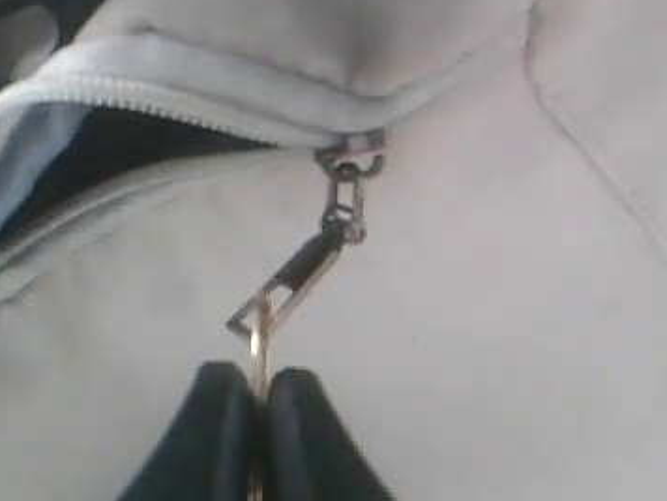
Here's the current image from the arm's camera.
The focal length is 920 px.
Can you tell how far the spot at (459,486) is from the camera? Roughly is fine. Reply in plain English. It's roughly 229 mm from the lens.
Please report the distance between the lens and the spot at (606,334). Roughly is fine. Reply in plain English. Roughly 222 mm from the viewpoint.
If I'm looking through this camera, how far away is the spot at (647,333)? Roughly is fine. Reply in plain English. Roughly 222 mm.
